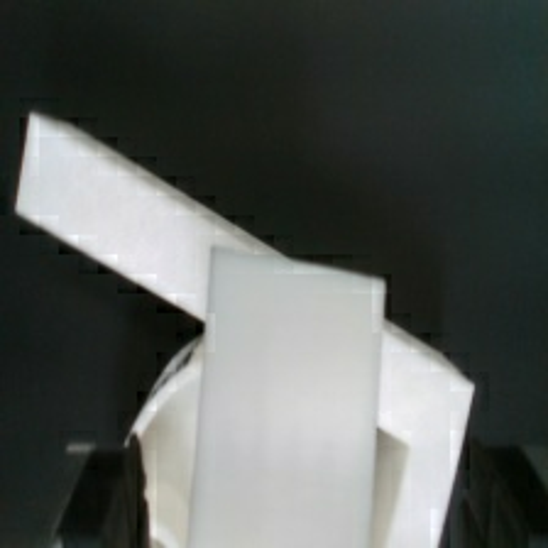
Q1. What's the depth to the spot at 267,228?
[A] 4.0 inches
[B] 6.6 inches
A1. B

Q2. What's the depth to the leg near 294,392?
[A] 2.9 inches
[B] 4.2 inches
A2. A

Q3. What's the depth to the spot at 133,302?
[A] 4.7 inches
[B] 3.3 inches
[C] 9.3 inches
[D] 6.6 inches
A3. D

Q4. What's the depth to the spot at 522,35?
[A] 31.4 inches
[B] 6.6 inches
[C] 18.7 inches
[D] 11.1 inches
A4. B

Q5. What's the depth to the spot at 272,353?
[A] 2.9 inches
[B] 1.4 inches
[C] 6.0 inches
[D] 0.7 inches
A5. A

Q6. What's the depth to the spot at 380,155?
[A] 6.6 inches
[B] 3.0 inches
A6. A

